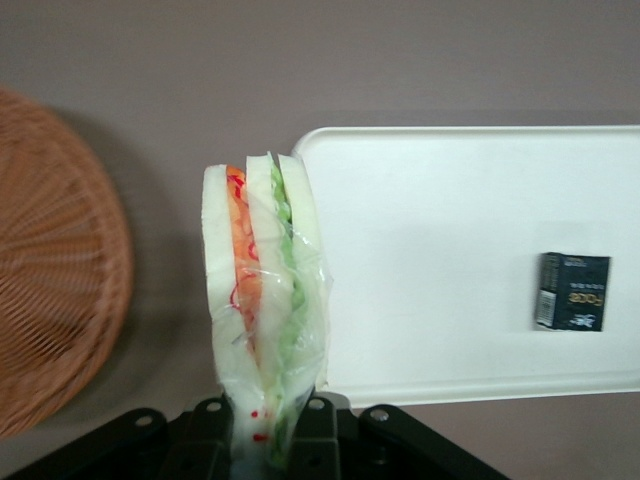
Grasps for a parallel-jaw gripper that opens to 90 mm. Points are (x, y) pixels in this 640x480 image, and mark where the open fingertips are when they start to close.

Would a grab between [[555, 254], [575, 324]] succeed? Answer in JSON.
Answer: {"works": false, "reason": "too_narrow"}

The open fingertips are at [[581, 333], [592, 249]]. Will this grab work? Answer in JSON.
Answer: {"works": true}

